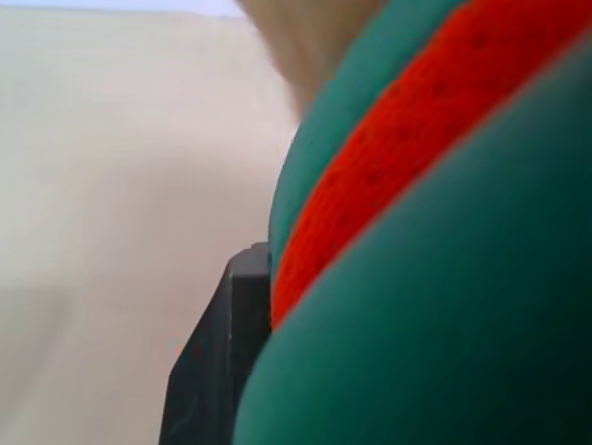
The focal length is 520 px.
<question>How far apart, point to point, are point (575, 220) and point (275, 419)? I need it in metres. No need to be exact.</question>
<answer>0.04</answer>
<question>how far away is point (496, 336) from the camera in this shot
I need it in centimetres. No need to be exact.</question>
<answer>6</answer>
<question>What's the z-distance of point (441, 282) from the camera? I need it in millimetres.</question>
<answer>57</answer>
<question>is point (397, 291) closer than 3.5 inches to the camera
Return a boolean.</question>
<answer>true</answer>
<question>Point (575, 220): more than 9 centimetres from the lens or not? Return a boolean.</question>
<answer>false</answer>
